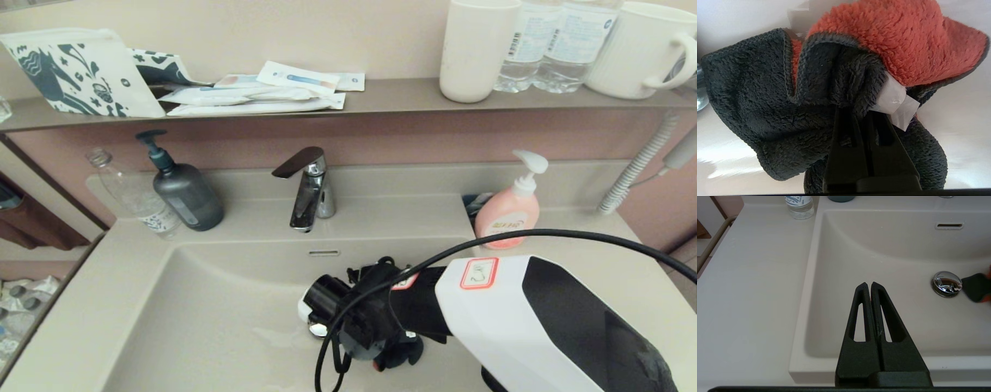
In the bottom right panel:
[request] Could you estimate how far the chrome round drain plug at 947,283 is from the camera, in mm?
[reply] 433
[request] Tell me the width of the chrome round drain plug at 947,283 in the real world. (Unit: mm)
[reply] 70
